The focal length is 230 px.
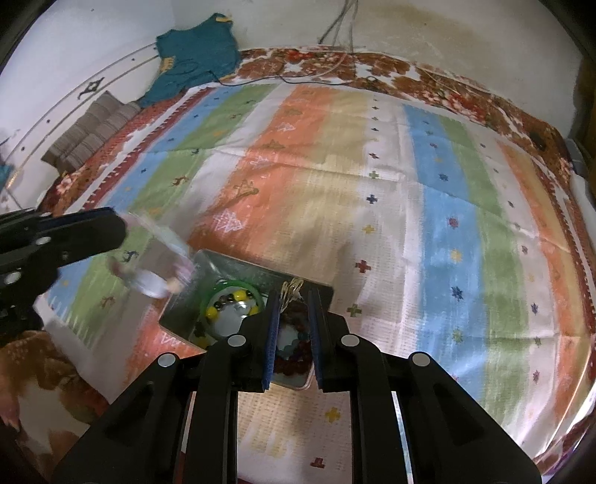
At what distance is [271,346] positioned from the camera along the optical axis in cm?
7.9

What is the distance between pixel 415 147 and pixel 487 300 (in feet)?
1.078

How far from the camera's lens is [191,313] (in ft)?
0.719

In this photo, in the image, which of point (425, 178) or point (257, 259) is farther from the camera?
point (425, 178)

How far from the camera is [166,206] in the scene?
1.079ft

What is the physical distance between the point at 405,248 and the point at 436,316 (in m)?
0.098

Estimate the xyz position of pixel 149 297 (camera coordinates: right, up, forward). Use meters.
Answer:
(-0.185, -0.068, 0.238)

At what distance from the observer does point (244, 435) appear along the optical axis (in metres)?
0.157

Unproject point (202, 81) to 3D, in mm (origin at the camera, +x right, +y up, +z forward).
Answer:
(-362, 616, 655)

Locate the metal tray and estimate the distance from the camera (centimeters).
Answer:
(209, 275), 23.9 centimeters

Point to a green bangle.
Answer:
(233, 288)

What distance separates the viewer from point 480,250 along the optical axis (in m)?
0.273

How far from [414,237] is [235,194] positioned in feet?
0.877

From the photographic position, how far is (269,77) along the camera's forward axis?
0.636 m

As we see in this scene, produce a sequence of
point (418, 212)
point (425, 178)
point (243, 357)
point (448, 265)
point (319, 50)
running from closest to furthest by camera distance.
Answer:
point (243, 357), point (448, 265), point (418, 212), point (425, 178), point (319, 50)

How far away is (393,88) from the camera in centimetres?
58.4

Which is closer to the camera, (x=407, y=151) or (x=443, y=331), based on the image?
(x=443, y=331)

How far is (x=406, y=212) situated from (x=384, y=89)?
0.540 m

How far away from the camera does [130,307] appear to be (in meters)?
0.232
